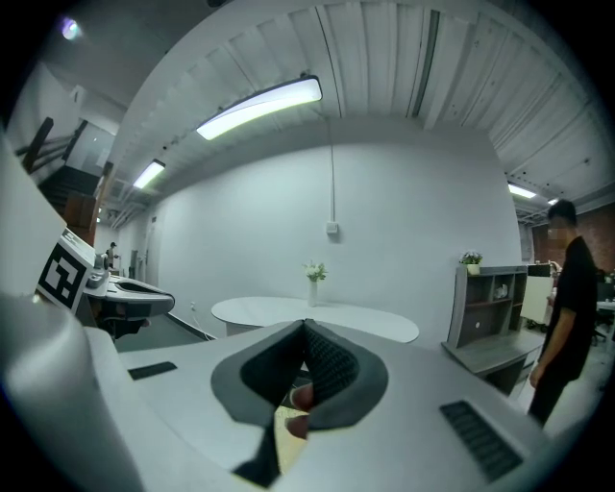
true distance the spot at (x=222, y=238) to the spot at (x=225, y=263) = 26 cm
true distance the spot at (x=205, y=280) to the spot at (x=299, y=290) = 114 cm
true distance the spot at (x=386, y=260) to the spot at (x=277, y=139) = 151 cm
the spot at (x=386, y=260) z-depth = 94 cm
the spot at (x=299, y=290) camera depth = 110 cm
the spot at (x=277, y=139) depth estimate = 127 cm
farthest of the spot at (x=205, y=280) and the spot at (x=432, y=318) = The spot at (x=205, y=280)
